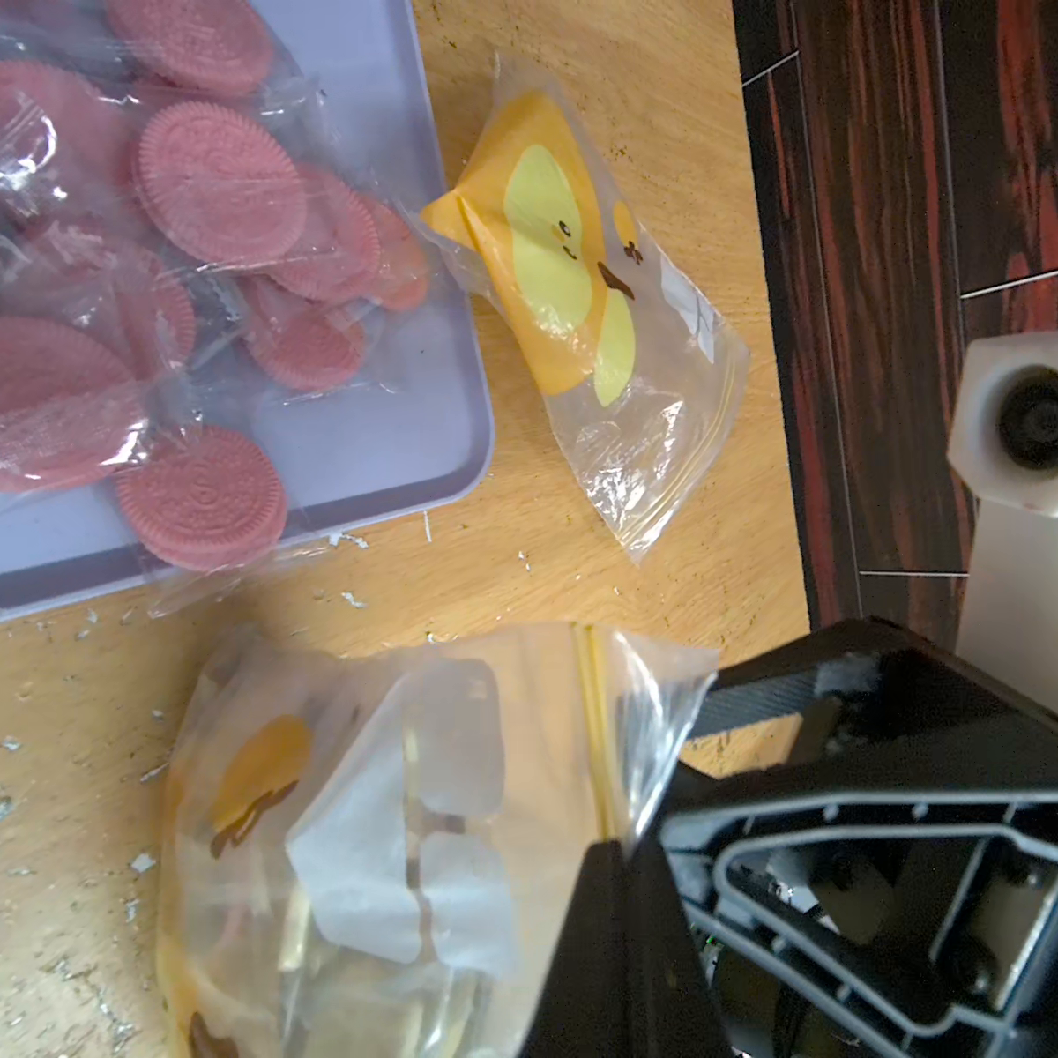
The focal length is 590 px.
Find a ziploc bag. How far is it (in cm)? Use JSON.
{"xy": [636, 354], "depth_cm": 28.9}
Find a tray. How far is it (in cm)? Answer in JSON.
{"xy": [360, 450], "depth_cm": 24.3}
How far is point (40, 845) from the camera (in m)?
0.174
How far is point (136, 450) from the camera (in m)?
0.175
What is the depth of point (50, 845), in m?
0.175
